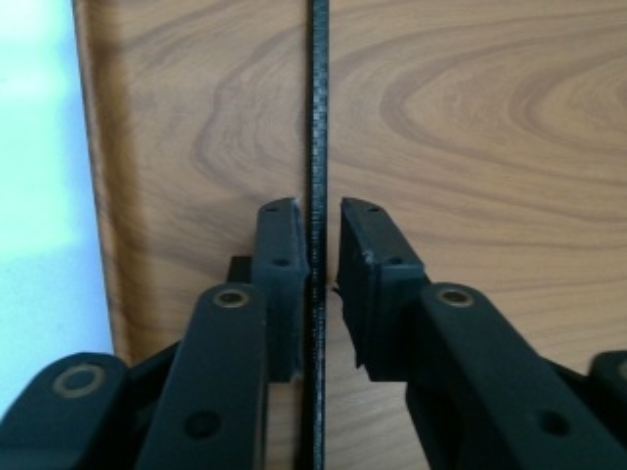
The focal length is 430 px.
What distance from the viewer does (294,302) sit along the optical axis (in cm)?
7.6

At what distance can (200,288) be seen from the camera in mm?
106

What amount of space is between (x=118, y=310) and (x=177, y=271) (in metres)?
0.017

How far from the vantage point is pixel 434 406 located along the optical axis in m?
0.070

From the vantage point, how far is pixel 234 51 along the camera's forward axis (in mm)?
116

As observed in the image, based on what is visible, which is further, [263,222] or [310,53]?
[310,53]

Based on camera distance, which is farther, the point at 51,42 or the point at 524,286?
the point at 524,286

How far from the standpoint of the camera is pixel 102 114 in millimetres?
100

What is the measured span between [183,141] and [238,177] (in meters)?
0.017

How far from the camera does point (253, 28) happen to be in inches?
4.65

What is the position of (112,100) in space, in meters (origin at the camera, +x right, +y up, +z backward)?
(-0.050, 0.034, -0.104)

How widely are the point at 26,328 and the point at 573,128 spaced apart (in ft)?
0.570

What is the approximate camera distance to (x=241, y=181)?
11.2cm

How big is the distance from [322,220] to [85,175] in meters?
0.060

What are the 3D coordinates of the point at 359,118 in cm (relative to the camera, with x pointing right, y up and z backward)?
(1.3, 3.4, -12.5)

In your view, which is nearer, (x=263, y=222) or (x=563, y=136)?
(x=263, y=222)

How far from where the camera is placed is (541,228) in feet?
0.456

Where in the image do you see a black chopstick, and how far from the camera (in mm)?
(320, 118), 118 mm
